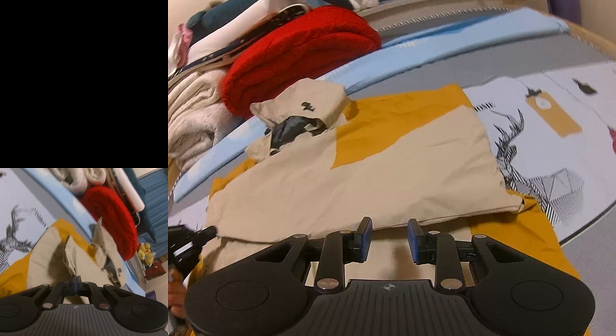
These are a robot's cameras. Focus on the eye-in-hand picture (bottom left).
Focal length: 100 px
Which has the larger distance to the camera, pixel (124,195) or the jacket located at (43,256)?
Pixel (124,195).

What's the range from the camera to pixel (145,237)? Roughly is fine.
160 cm.

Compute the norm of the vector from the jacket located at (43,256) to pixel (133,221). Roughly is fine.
67 cm.

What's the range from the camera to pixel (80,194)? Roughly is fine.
50 cm.

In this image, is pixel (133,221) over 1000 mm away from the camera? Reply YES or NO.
NO.

